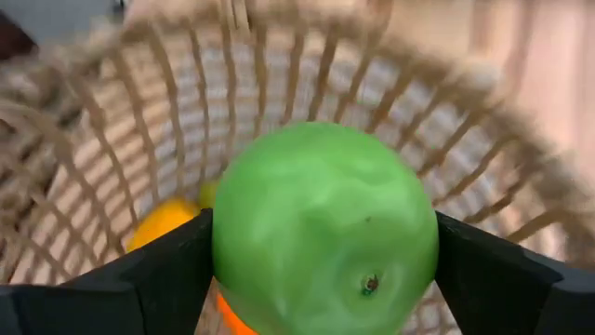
(1) Which way is the green apple from the fingertips, left or right, and how far?
Solution: Left by 0.3 cm.
